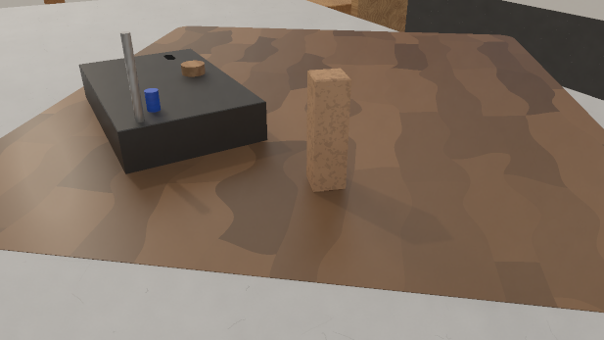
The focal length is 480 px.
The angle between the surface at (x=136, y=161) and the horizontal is 90 deg.
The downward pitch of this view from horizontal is 29 deg.
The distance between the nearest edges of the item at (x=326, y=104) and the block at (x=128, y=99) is 2 in.
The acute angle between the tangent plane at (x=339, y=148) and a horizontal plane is 90 deg.
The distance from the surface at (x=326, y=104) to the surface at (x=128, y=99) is 6 in.
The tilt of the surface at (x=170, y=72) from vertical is 90 deg.
